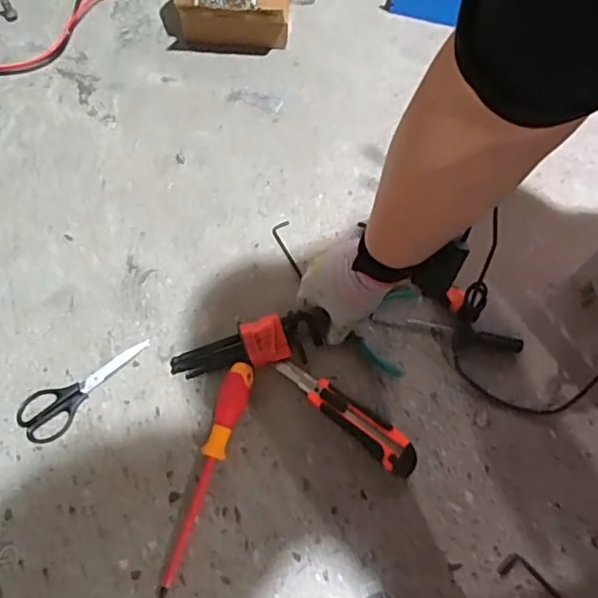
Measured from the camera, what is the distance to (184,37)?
902 millimetres

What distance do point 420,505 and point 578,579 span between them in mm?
171

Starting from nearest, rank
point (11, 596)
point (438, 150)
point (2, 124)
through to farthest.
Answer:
point (438, 150) < point (11, 596) < point (2, 124)

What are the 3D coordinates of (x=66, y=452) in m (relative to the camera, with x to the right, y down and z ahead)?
(-0.258, 0.170, 0.638)

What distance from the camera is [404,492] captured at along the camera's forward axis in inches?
24.95

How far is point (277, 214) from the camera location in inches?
31.00

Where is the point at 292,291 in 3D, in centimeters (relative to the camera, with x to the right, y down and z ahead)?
(-0.9, -1.0, 74.7)

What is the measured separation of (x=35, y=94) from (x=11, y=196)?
7.00 inches

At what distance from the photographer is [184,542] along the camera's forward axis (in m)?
0.603

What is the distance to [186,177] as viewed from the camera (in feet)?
2.685

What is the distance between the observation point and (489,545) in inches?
24.04

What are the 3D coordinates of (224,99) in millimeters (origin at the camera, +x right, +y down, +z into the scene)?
(-112, -298, 870)

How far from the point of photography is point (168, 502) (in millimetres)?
620

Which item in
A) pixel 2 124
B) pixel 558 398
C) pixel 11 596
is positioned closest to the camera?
pixel 11 596

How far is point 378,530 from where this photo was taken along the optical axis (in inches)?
24.14

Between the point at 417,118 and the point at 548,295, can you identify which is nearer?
the point at 417,118

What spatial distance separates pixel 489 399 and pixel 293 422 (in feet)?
0.764

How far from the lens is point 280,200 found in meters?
0.795

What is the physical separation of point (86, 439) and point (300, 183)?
43.4cm

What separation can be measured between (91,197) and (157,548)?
0.460 m

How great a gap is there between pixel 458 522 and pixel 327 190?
1.495 feet

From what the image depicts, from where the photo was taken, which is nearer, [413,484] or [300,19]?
[413,484]

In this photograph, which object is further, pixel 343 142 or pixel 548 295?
pixel 343 142
